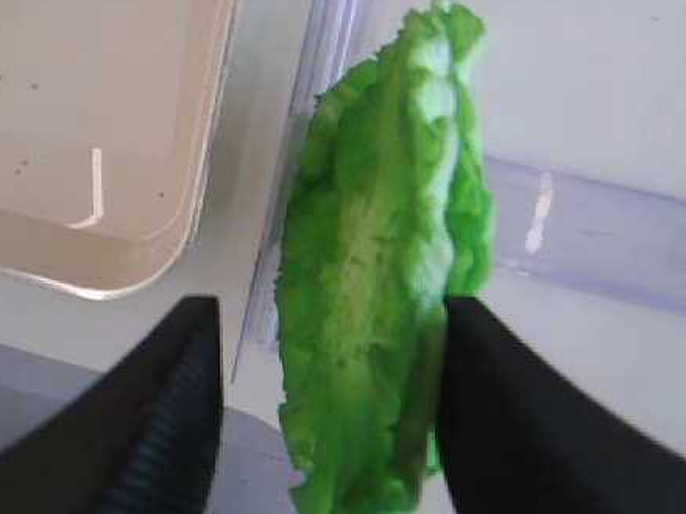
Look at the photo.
how far is the surface at (557, 17) from the surface at (39, 394) in real life
Roughly is fine. Don't use digits. forty-four centimetres
Which one is farther, camera-wise: the surface at (53, 388) or the surface at (527, 433)? the surface at (53, 388)
is the surface at (239, 109) closer than 10 centimetres to the camera
(Y/N) N
Any idea how far the surface at (530, 337) is from the surface at (650, 382)? Roughly is fine. Don't use digits. four centimetres
